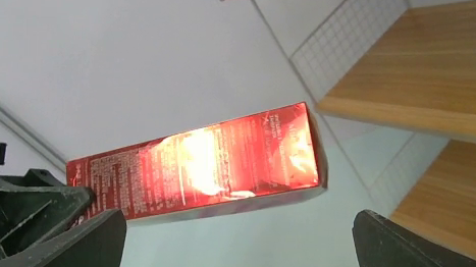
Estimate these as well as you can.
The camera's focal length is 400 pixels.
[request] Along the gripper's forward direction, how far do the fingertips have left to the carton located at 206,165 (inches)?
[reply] Approximately 3.8 in.
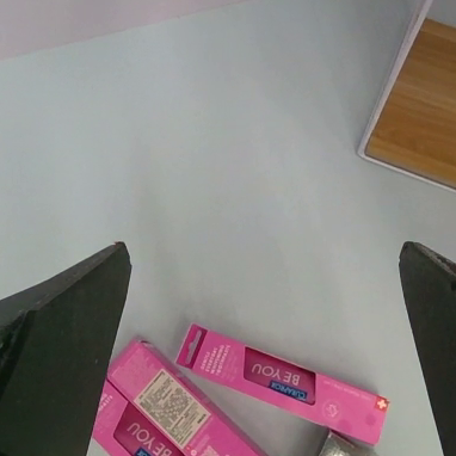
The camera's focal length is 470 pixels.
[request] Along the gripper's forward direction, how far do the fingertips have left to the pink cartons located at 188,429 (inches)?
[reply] Approximately 0.4 in.
